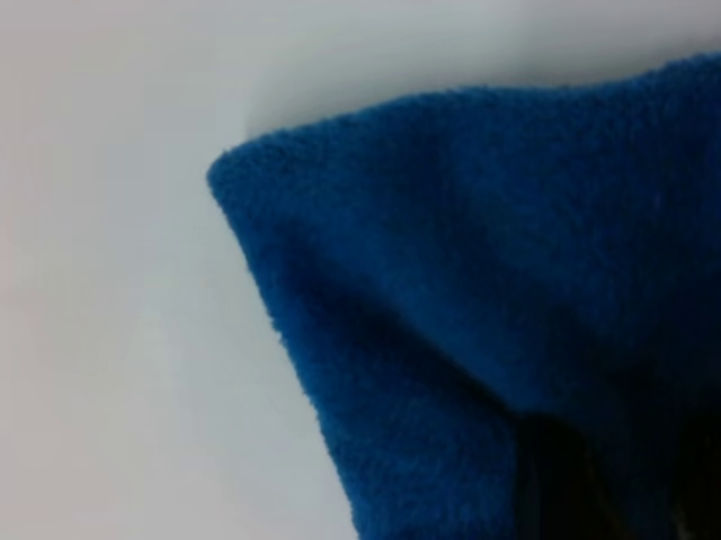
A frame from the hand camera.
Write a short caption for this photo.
Blue fuzzy cloth on a white surface
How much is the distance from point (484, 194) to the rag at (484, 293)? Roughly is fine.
About 18 millimeters, straight-line.
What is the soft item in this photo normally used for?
It looks like a cloth normally used for wiping or drying things.
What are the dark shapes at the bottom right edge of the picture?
Probably the gripper's fingers
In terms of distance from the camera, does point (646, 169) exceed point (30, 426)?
no
